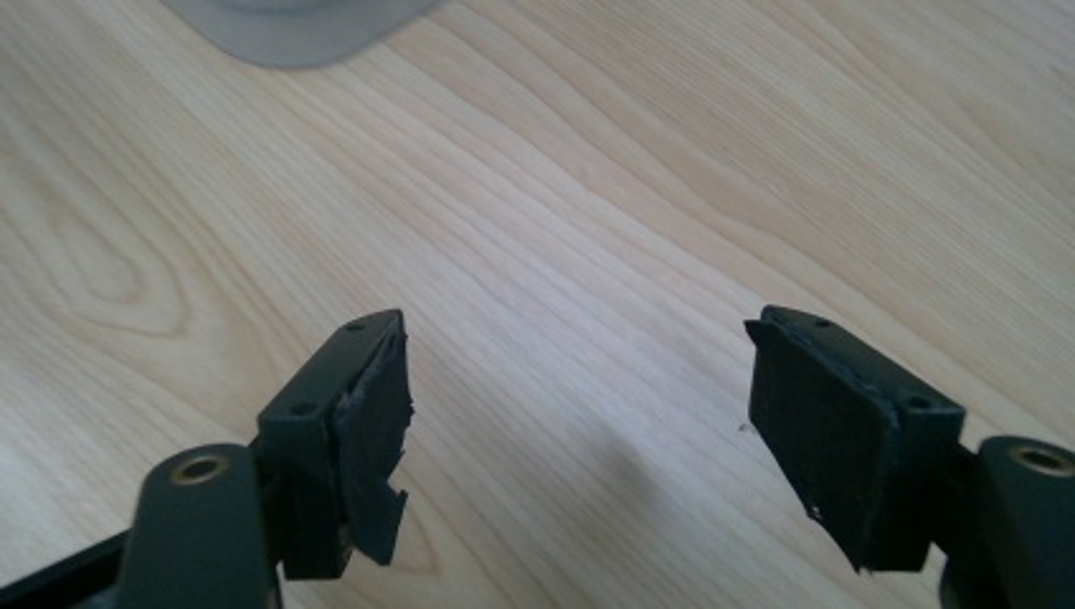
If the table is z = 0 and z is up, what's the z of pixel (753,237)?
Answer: 0.0 inches
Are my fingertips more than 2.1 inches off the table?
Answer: No
